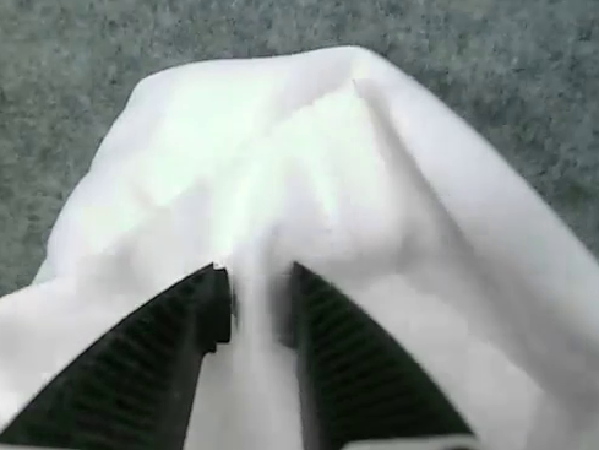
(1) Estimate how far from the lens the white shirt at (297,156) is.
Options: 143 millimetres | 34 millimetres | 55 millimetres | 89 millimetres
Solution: 143 millimetres
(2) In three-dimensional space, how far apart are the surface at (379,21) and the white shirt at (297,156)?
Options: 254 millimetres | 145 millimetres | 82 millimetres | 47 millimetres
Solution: 47 millimetres
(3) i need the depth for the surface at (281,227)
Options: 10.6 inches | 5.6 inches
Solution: 5.6 inches
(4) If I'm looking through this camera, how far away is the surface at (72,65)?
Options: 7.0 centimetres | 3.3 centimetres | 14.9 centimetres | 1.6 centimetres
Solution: 14.9 centimetres
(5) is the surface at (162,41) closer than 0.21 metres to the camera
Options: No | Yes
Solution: Yes
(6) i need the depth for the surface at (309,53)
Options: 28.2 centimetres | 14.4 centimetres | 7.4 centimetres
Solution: 14.4 centimetres
